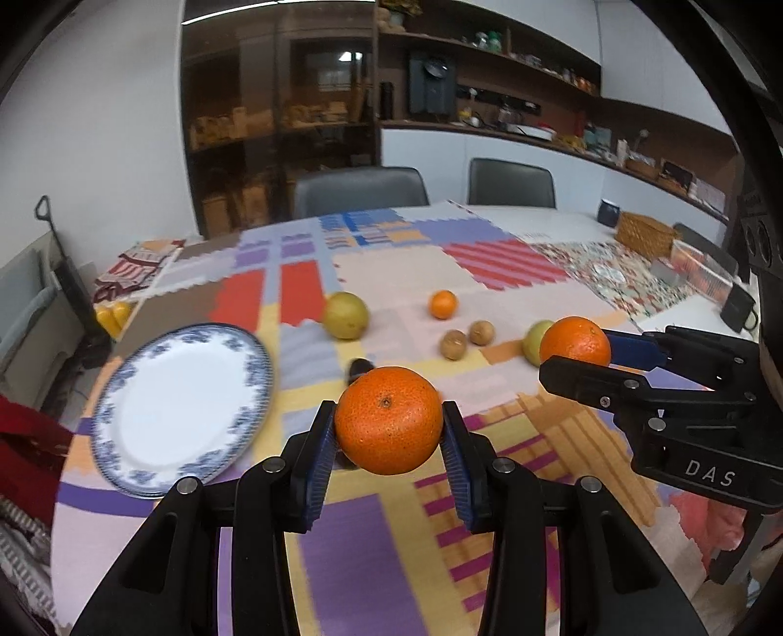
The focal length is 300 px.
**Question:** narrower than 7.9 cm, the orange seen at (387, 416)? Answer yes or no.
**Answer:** Yes

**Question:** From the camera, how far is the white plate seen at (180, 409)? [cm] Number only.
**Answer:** 22.4

